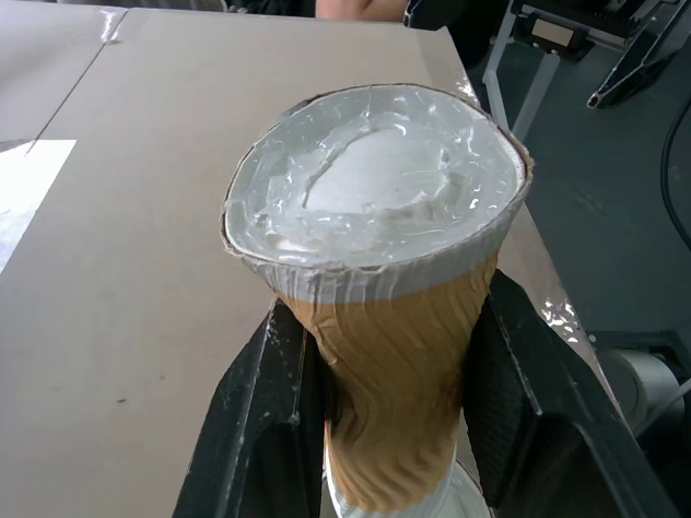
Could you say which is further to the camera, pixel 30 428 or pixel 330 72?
pixel 330 72

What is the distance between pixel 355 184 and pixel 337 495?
6.6 cm

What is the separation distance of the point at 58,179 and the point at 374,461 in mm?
337

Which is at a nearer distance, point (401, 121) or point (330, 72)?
point (401, 121)

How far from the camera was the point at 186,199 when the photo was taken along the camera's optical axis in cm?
31.3

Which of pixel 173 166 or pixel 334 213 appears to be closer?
pixel 334 213

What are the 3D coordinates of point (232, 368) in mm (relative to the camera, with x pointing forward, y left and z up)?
(68, 18, -17)

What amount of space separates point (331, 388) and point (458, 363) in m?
0.022

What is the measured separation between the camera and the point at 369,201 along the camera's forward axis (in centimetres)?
6.9

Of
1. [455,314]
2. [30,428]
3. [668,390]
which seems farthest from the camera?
[668,390]

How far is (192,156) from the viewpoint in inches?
13.56

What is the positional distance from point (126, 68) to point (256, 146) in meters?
0.433

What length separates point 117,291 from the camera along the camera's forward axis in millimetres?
259

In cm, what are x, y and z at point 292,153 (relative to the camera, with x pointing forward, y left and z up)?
(8.1, 1.0, 2.0)

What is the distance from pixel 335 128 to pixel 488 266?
1.56 inches

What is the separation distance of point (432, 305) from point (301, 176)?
0.108 ft

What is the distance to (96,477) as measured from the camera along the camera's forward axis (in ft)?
0.638

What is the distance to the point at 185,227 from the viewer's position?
0.295m

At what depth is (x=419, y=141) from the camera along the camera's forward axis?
3.07 inches

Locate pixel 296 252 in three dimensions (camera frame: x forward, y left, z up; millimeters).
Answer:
(63, 7, 1)

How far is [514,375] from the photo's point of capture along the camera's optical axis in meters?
0.061

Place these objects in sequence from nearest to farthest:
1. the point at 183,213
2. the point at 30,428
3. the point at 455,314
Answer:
1. the point at 455,314
2. the point at 30,428
3. the point at 183,213

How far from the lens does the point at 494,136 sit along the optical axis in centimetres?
7.5
